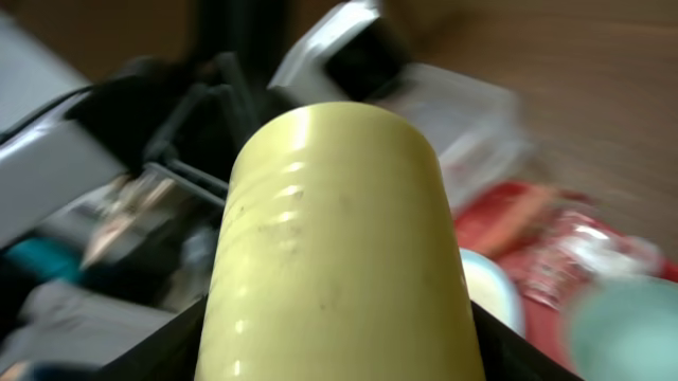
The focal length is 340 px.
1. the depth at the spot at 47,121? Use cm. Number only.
21.4
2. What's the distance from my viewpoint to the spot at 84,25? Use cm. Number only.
71.7
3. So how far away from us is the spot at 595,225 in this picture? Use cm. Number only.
38.3
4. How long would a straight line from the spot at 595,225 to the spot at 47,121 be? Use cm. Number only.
51.0
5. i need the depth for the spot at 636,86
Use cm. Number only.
46.8
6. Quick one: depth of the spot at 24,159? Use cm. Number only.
21.8
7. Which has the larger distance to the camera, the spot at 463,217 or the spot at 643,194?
spot at 463,217
